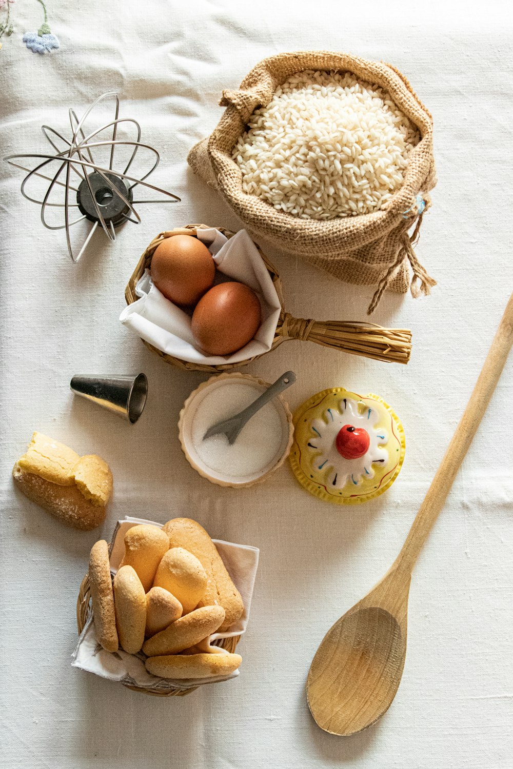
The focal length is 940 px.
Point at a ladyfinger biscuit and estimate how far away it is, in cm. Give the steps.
Location: (102, 597)
Edge pixels: (98, 541), (107, 650)
Apparent size = √((107 - 98)² + (650 - 541)²) = 109 px
Physical size ≈ 8.4 cm
Depth = focal length · physical size / apparent size = 940 · 8.4 / 109 = 72.4 cm
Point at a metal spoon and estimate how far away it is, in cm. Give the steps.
Location: (250, 410)
Edge pixels: (204, 440), (294, 373)
Apparent size = √((294 - 204)² + (440 - 373)²) = 112 px
Physical size ≈ 9.4 cm
Depth = focal length · physical size / apparent size = 940 · 9.4 / 112 = 78.9 cm
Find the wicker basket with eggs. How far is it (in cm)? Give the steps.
Location: (247, 315)
Edge pixels: (129, 280), (408, 356)
Apparent size = √((408 - 129)² + (356 - 280)²) = 289 px
Physical size ≈ 24.0 cm
Depth = focal length · physical size / apparent size = 940 · 24.0 / 289 = 78.1 cm
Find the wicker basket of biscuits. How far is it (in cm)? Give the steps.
Location: (163, 607)
Edge pixels: (81, 668), (244, 545)
Apparent size = √((244 - 81)² + (668 - 545)²) = 204 px
Physical size ≈ 15.9 cm
Depth = focal length · physical size / apparent size = 940 · 15.9 / 204 = 73.3 cm
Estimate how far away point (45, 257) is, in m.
0.844
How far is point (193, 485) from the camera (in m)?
0.825
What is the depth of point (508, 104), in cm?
88.1
